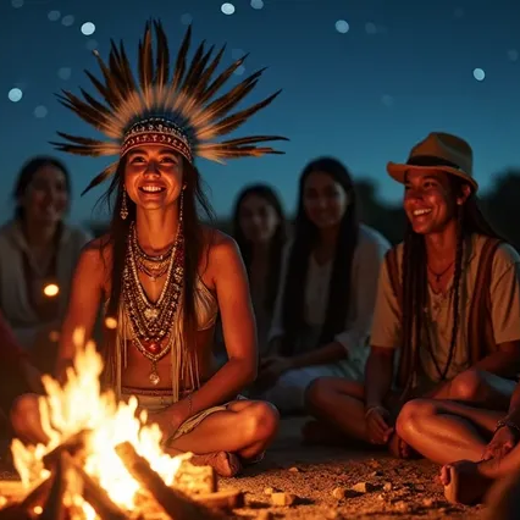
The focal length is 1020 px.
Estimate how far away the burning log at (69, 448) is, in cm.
368.9
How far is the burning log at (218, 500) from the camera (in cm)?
392.8
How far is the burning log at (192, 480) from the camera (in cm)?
410.9
